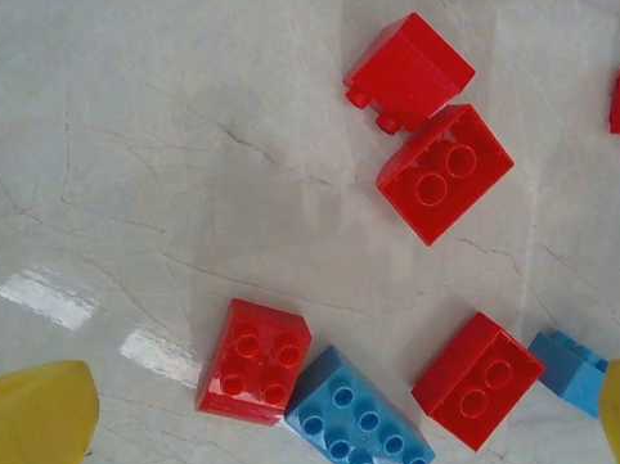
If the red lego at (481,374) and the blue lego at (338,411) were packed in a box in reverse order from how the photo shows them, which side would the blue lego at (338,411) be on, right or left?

right

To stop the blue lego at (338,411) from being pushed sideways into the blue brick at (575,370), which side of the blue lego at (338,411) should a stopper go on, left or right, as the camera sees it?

right

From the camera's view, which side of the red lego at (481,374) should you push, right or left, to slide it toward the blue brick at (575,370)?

left

